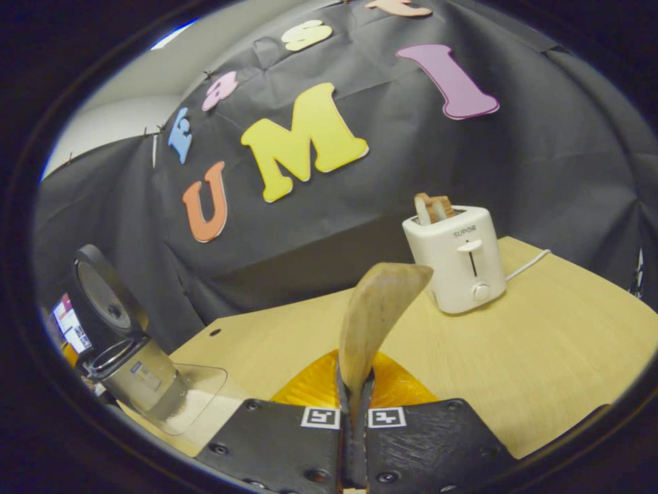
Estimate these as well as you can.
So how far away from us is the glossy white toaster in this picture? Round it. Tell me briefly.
Approximately 28 cm.
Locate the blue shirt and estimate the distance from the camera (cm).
I can't find the blue shirt in this picture.
